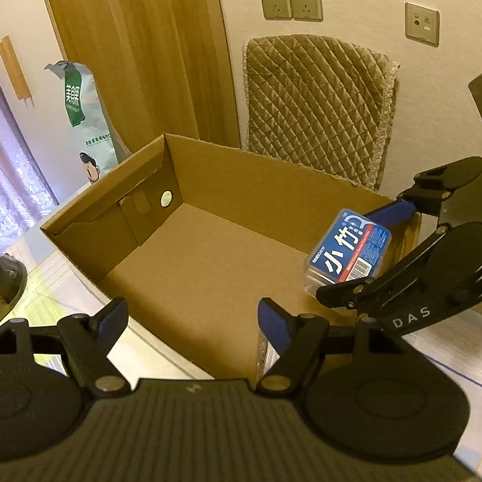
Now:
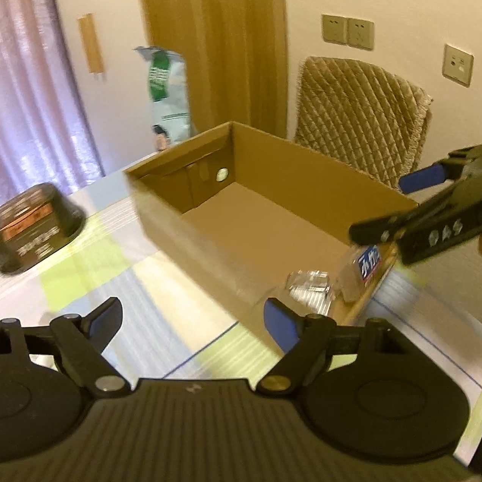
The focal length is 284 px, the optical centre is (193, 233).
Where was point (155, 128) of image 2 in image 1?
[82, 156]
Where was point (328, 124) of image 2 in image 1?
[283, 110]
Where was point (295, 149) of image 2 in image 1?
[247, 159]
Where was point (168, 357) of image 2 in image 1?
hidden
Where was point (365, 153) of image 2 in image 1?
[330, 136]
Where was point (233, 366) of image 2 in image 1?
hidden
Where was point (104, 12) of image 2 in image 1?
[19, 32]
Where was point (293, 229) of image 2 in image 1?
[260, 255]
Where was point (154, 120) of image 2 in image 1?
[79, 147]
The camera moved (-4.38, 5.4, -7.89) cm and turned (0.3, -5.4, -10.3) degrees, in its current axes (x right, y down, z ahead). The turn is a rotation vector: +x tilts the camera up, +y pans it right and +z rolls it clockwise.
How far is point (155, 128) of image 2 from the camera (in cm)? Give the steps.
Same point in image 1: (82, 156)
Lens distortion: too large to triangulate
Estimated depth ~ 52.0 cm
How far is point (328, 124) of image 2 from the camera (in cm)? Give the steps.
Same point in image 1: (283, 110)
Lens distortion: too large to triangulate
Estimated depth ~ 73.5 cm
